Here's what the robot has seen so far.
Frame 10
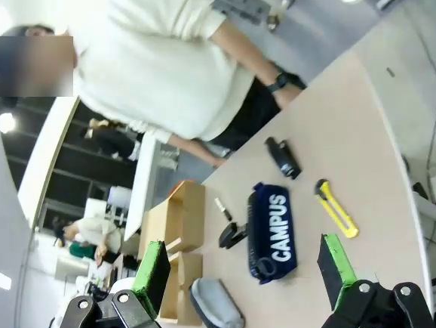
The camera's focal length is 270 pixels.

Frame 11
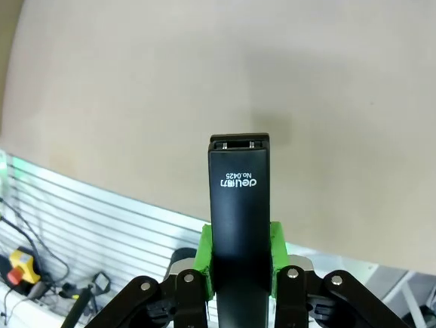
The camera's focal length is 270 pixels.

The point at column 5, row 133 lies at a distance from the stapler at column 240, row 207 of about 36.4 cm.
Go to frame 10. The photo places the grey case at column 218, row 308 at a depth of 64.7 cm.
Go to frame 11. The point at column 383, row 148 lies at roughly 24.4 cm from the camera.
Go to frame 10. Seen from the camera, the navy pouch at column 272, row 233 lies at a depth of 55.3 cm.
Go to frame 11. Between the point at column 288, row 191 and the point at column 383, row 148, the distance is 11.1 cm.
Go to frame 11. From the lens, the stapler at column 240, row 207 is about 11.8 cm away.
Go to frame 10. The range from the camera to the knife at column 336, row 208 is 47.2 cm.
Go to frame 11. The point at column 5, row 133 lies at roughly 30.3 cm from the camera.
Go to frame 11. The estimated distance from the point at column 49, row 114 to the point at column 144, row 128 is 12.7 cm.
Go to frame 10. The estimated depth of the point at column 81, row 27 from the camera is 69.7 cm.
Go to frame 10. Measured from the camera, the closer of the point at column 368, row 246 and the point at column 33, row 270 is the point at column 368, row 246.
